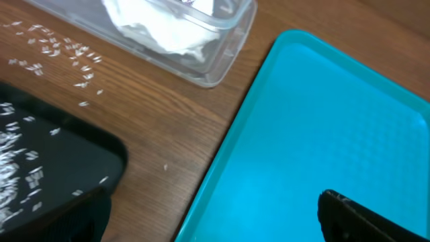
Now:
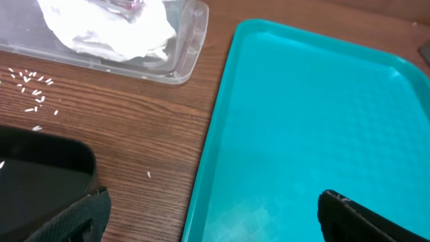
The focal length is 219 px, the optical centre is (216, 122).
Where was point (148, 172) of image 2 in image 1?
[165, 165]
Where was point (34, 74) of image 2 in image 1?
[86, 49]
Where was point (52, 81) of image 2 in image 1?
[100, 59]
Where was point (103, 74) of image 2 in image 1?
[143, 62]
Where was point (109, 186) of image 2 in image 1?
[131, 170]
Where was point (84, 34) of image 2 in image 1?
[134, 25]
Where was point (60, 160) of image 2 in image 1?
[98, 140]
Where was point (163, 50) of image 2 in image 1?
[201, 50]
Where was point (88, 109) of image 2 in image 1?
[125, 95]
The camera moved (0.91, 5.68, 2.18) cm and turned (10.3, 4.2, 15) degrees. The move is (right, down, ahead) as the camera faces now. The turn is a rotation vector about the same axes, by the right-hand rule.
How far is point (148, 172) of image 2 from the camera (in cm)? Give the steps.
Match in image 1: (165, 165)
Lens distortion: small
Without the rotation = (165, 165) rotated by (-10.3, -4.2, -15) degrees = (164, 224)
Parallax in y = 224 - 172 = 52 px
Pixels from centre = 224 - 122 = 102 px
Depth = (focal length * move down - pixels from centre * move ahead) / parallax = (219 * 5.68 - 102 * 2.18) / 52 = (1243.92 - 222.36) / 52 = 1021.56 / 52 = 19.6 cm
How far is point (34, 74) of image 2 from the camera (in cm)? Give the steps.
Match in image 1: (86, 49)
Lens distortion: small
Without the rotation = (86, 49) rotated by (-10.3, -4.2, -15) degrees = (58, 126)
Parallax in y = 126 - 74 = 52 px
Pixels from centre = 126 - 122 = 4 px
Depth = (focal length * move down - pixels from centre * move ahead) / parallax = (219 * 5.68 - 4 * 2.18) / 52 = (1243.92 - 8.72) / 52 = 1235.2 / 52 = 23.8 cm
